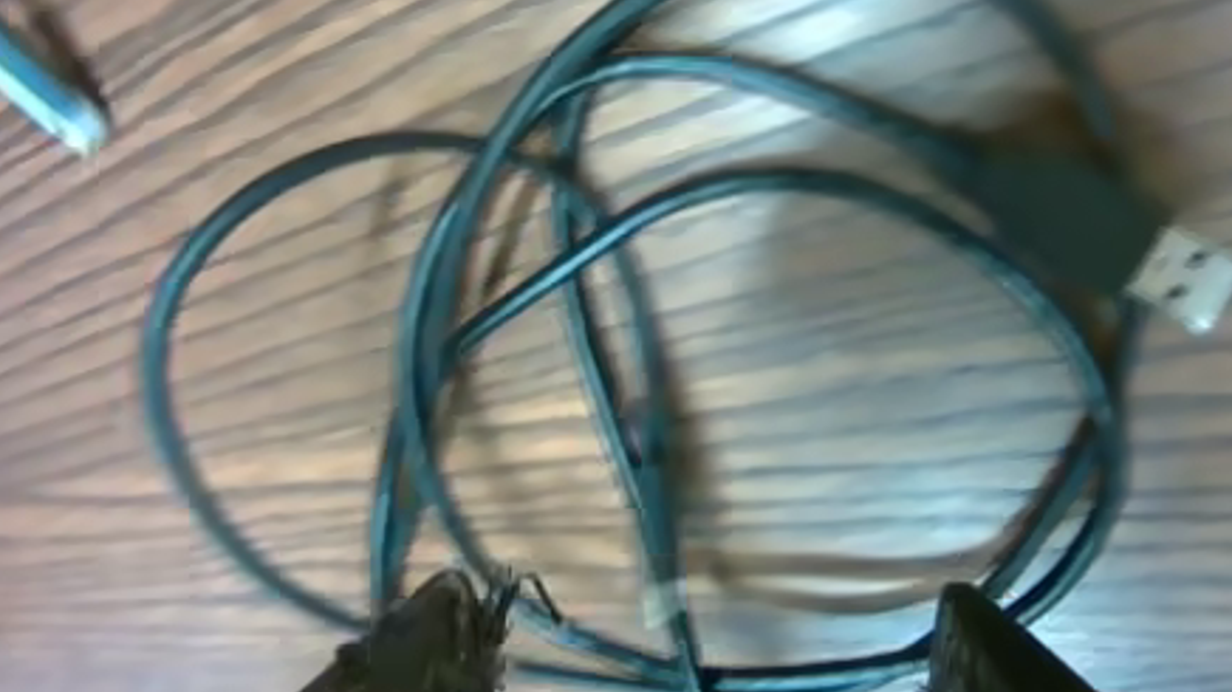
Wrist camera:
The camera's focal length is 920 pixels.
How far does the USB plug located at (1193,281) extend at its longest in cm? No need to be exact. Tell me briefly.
About 4 cm.
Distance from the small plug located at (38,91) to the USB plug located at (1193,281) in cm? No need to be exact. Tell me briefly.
Close to 23 cm.
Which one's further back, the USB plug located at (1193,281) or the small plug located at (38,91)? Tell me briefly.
The small plug.
